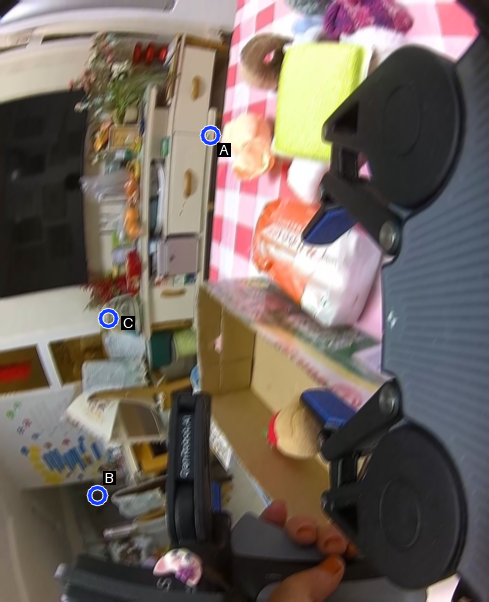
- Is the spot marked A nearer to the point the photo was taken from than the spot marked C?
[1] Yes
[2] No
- [1]
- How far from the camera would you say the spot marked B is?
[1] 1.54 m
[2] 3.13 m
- [2]
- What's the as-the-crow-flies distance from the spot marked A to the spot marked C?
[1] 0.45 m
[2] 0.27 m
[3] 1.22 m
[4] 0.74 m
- [3]
